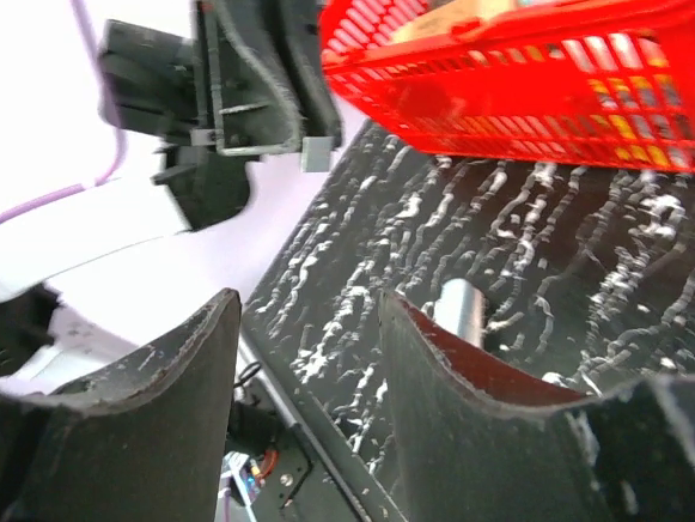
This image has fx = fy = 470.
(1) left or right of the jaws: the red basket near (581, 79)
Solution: right
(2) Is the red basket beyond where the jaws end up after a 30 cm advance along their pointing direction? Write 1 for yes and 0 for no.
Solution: 0
